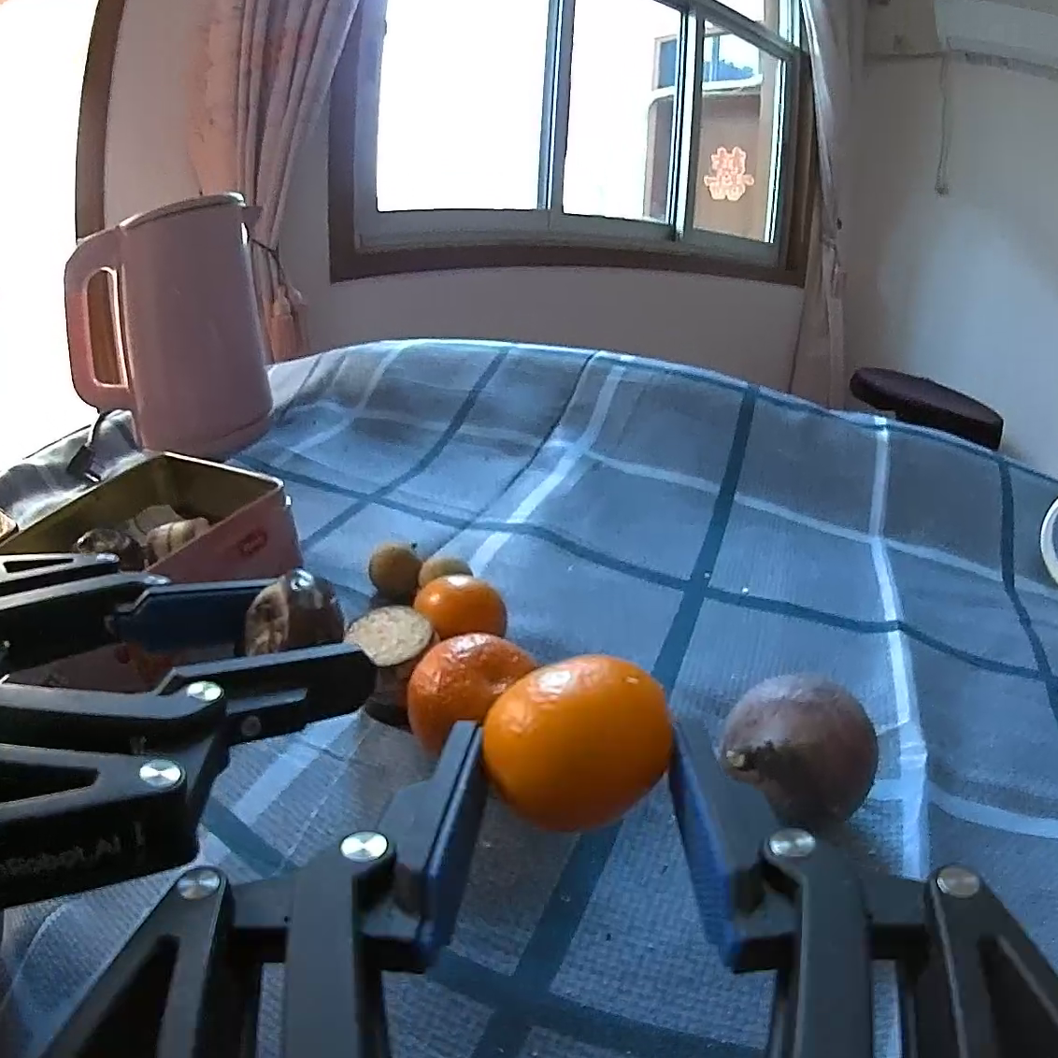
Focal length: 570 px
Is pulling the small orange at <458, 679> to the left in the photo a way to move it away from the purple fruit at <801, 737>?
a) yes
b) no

a

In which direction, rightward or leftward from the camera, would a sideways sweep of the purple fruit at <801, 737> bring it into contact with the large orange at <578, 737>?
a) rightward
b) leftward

b

